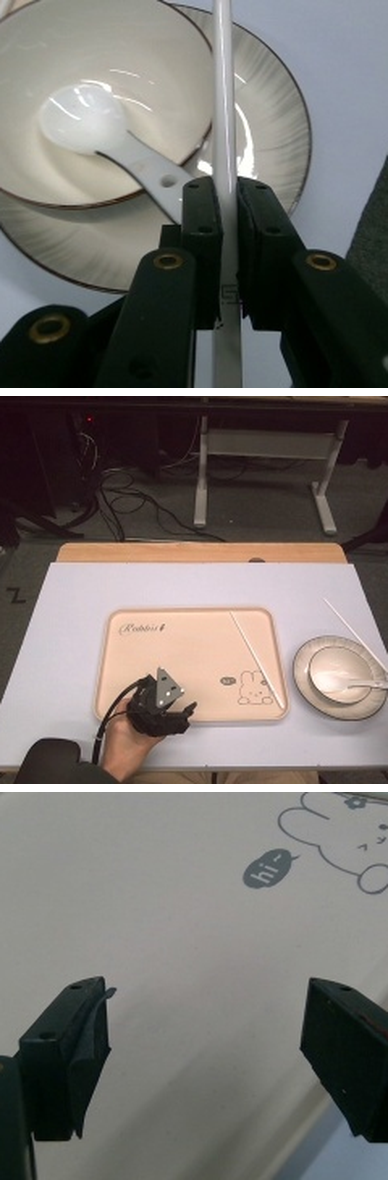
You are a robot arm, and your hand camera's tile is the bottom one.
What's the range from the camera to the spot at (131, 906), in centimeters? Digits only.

21.8

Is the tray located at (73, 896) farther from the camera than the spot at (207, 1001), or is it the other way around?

tray located at (73, 896)

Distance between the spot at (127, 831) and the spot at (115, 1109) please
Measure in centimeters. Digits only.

19.2

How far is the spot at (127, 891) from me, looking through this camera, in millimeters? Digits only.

224

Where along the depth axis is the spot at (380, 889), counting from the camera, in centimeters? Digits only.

21.0

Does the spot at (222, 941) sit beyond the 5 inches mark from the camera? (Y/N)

Y

